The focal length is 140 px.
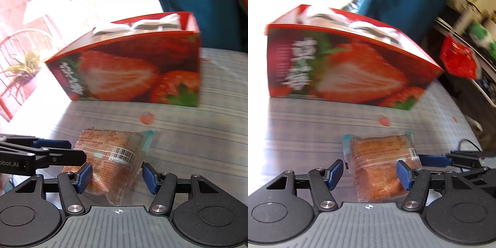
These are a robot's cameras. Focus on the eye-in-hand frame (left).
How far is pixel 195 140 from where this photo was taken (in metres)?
0.189

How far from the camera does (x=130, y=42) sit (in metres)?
0.177

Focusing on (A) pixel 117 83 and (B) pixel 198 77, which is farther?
(A) pixel 117 83

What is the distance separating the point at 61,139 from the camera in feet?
0.910

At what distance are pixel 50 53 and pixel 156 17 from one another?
1.831 ft

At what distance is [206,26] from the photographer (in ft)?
1.082

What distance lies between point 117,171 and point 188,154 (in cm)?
10.4

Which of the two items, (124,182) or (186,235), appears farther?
(124,182)

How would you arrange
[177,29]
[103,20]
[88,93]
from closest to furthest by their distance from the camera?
1. [177,29]
2. [88,93]
3. [103,20]

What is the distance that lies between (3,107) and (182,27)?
2.324ft

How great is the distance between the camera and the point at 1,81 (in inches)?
16.16

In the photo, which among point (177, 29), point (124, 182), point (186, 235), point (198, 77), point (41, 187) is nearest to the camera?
point (186, 235)

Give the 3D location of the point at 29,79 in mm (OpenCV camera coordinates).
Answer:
(-435, -218, 532)

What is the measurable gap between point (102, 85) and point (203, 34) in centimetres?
40.3

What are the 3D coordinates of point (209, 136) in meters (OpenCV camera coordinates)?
(0.127, 0.016, 0.184)

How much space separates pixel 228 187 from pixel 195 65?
0.544 ft

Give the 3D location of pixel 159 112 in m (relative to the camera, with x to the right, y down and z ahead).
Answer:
(0.061, -0.020, 0.243)

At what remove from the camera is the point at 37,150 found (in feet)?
0.376

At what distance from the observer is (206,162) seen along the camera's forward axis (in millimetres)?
163

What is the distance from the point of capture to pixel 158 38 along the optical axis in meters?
0.158

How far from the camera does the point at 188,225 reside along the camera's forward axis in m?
0.040

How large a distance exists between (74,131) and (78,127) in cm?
1.3
